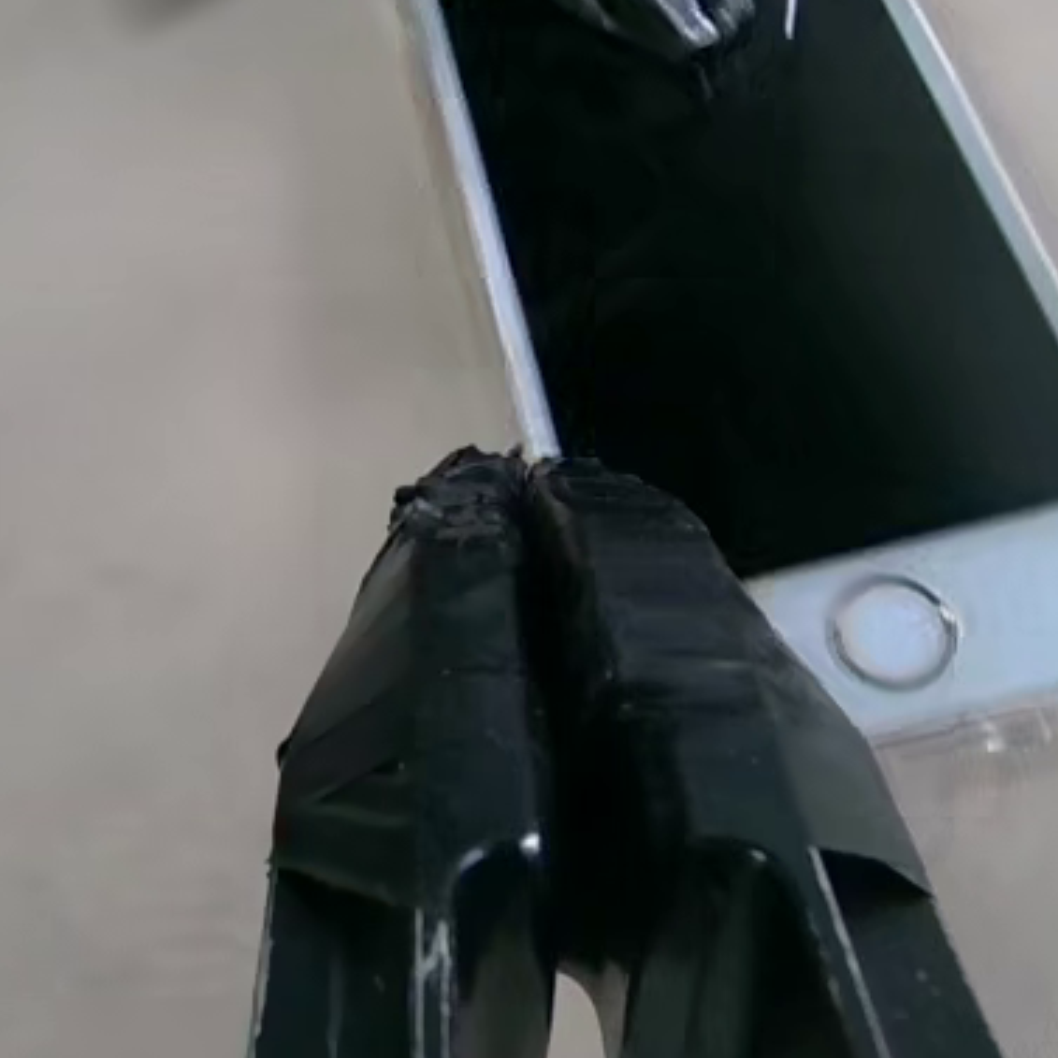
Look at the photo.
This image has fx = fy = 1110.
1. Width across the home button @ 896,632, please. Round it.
1 cm
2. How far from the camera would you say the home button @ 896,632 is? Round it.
11 cm
